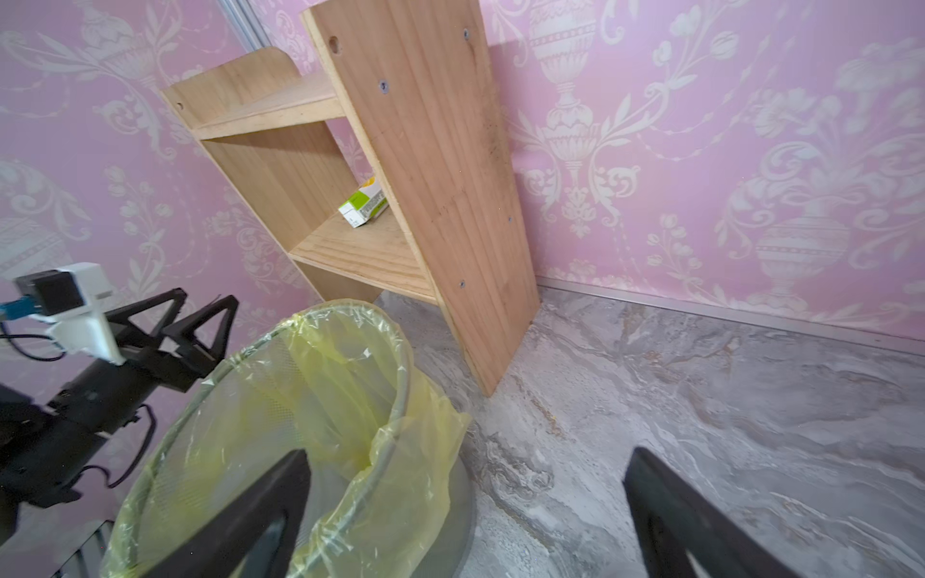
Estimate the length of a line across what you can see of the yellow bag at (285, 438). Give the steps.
Physical size: about 26.1 cm
Edge pixels: (163, 438), (462, 438)
Size in the image = 462 - 163 = 299 px
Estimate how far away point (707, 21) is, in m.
0.323
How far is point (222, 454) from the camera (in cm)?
30.3
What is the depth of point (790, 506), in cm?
33.4
